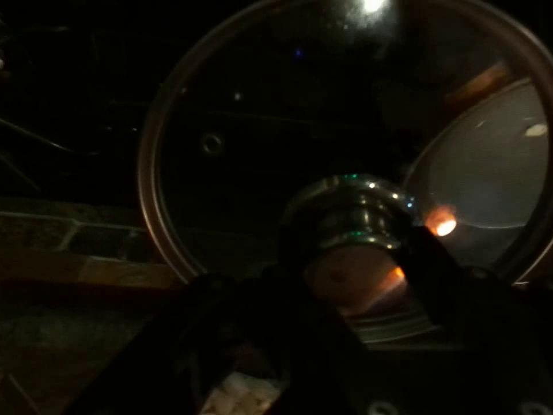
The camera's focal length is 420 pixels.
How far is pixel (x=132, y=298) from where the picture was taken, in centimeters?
42.9

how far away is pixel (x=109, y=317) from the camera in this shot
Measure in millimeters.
411

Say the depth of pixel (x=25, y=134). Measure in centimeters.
33.8

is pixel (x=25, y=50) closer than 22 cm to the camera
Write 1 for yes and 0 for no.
0

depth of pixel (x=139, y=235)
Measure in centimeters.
48.5

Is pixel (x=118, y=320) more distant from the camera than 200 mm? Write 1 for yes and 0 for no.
1

